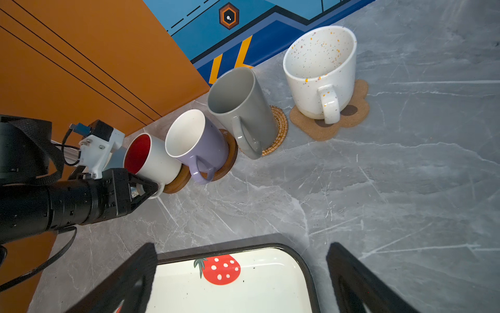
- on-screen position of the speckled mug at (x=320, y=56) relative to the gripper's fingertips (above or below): above
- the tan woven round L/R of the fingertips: right
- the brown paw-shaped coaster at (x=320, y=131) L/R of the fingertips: right
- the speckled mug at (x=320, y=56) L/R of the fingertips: right
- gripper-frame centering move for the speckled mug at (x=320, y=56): right: 12 centimeters; up: 9 centimeters
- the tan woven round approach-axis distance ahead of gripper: 27 centimeters
